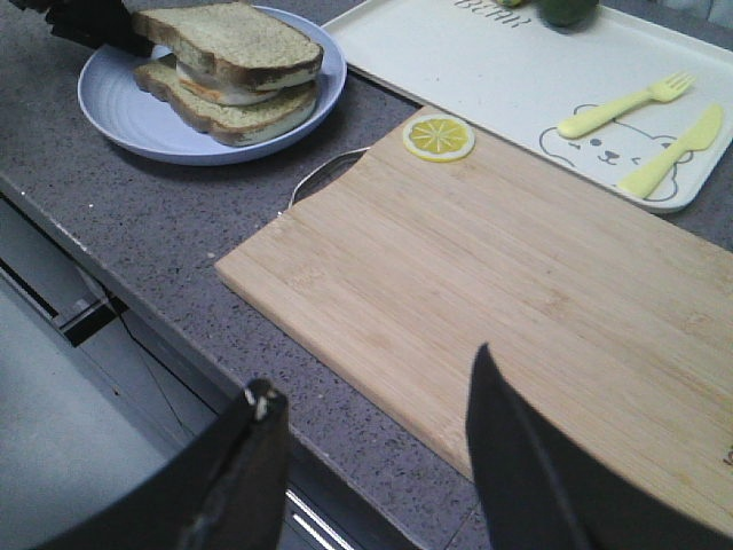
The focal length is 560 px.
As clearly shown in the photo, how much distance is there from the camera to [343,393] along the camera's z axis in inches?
13.06

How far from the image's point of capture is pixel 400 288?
0.362 metres

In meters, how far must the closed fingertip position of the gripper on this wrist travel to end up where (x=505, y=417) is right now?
0.032

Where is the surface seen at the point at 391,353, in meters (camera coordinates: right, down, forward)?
(0.017, 0.054, 0.331)

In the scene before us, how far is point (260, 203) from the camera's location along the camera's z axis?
16.99 inches

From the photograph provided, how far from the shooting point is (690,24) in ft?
2.035

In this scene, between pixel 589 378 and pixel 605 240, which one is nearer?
pixel 589 378

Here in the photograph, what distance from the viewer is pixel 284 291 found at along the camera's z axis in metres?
0.359

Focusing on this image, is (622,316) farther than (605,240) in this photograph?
No

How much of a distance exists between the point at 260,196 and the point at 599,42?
1.289ft

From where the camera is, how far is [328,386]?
0.334 metres

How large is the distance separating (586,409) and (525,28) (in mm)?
439

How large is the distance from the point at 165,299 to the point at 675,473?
0.312m

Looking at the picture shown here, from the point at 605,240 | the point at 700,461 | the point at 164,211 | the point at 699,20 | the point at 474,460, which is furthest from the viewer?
the point at 699,20

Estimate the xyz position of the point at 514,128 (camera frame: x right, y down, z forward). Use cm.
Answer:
(13.2, -11.5, 49.1)

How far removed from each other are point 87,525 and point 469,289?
31.3 centimetres

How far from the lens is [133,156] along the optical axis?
1.522ft

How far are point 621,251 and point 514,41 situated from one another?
29.4 centimetres

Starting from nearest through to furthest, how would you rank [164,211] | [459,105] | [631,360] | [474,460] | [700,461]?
[474,460]
[700,461]
[631,360]
[164,211]
[459,105]

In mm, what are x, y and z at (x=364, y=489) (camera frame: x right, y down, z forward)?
(1, 120, 298)

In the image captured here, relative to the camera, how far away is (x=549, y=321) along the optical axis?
348 mm

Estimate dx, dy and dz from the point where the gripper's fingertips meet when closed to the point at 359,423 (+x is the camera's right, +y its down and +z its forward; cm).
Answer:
(-0.5, 6.0, 20.4)

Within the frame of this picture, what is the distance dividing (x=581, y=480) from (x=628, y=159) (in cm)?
45.0

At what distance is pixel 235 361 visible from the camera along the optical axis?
0.343 m

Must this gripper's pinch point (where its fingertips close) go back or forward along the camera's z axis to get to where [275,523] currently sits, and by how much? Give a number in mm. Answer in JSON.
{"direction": "back", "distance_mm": 25}

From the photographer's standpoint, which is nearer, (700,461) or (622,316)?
(700,461)

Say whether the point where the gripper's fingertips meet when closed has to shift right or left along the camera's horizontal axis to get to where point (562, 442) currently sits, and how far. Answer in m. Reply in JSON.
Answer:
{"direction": "right", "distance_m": 0.027}
